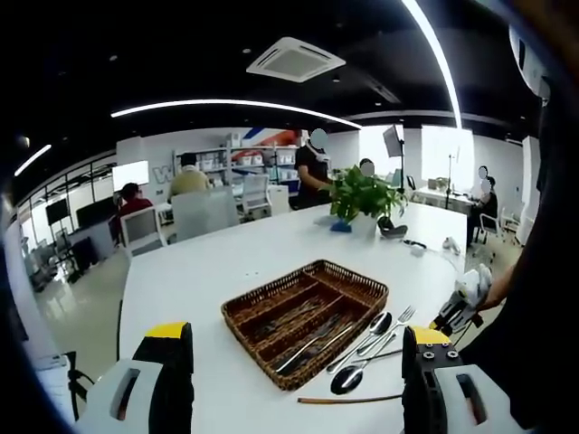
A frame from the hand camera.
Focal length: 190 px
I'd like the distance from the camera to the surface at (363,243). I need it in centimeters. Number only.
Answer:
83.6
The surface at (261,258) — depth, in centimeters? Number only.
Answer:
73.4
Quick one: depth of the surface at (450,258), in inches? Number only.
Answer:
25.1
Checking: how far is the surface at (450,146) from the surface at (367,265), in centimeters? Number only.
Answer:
507.7
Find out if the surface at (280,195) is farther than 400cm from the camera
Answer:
No
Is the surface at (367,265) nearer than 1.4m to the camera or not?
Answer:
Yes
